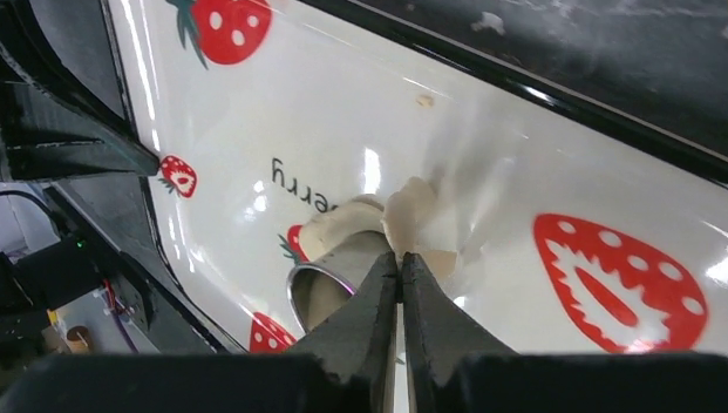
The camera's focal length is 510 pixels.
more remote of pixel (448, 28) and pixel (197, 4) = pixel (197, 4)
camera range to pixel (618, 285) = 6.1 inches
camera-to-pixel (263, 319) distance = 13.8 inches
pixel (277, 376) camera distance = 1.3 inches
